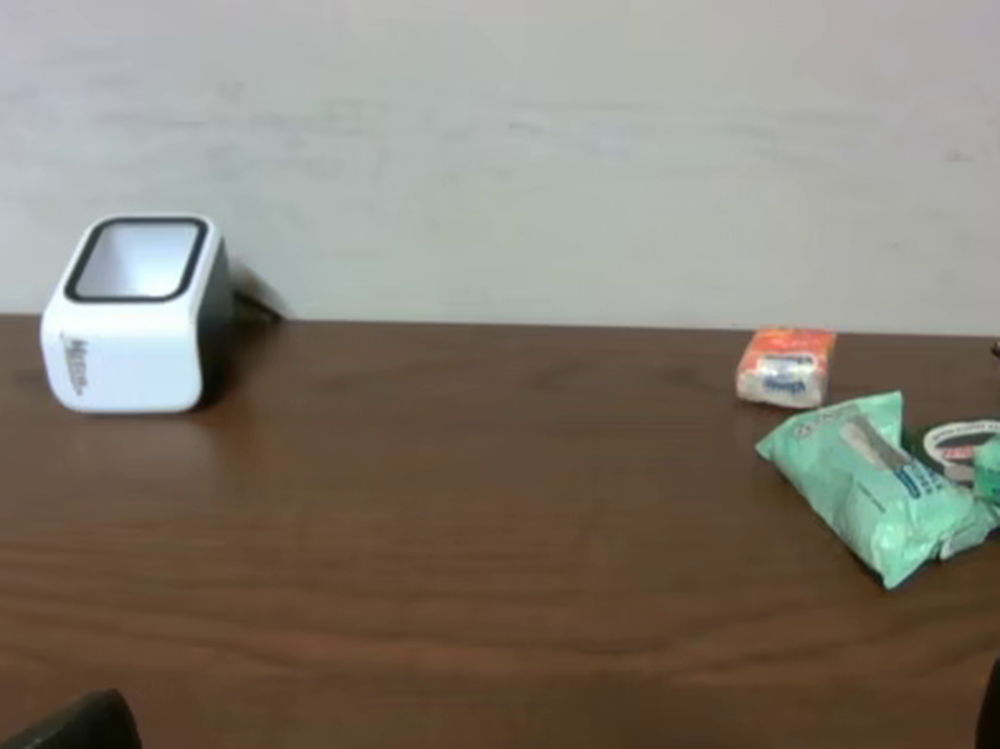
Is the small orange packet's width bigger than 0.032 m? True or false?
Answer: true
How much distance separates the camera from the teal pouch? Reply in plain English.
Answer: 0.376 m, roughly.
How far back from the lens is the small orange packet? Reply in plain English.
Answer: 0.501 m, roughly.
